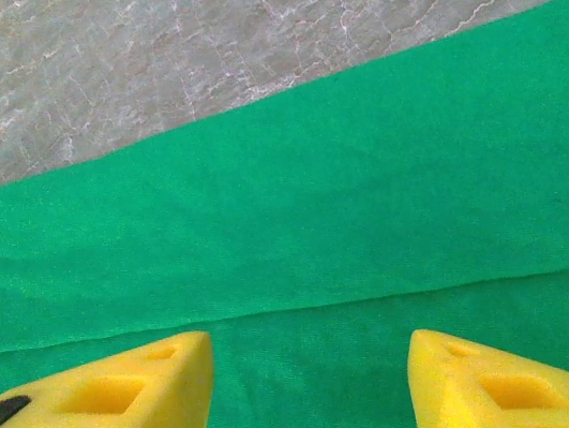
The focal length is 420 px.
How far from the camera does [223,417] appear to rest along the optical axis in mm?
151

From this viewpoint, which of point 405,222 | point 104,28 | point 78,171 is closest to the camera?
point 405,222

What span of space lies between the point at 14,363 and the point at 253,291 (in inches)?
4.91

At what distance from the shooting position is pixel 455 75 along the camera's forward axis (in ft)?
0.470

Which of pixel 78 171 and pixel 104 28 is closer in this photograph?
pixel 78 171

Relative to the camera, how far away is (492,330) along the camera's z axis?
12.1 centimetres

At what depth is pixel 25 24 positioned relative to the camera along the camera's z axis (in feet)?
0.911

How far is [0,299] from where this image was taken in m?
0.214

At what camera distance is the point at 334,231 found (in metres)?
0.150

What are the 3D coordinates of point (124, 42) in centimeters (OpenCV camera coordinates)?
(-8.7, -9.4, 22.9)

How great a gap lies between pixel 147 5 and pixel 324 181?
0.155 m

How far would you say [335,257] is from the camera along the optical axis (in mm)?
147

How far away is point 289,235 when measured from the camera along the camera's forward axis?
15.7cm

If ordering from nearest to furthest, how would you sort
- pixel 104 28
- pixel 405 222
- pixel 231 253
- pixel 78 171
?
pixel 405 222
pixel 231 253
pixel 78 171
pixel 104 28

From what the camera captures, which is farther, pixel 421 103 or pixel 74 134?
pixel 74 134

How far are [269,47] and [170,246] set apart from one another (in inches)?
3.81

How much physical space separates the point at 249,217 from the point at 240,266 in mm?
19

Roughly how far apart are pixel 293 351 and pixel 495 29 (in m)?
0.133

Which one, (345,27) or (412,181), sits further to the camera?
(345,27)

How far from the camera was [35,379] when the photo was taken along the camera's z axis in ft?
0.628

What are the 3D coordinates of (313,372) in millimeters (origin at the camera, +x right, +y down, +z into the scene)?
(10, 53, 141)

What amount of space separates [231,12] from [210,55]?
0.079 ft

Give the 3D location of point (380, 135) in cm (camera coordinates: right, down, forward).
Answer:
(3.5, -2.9, 15.1)
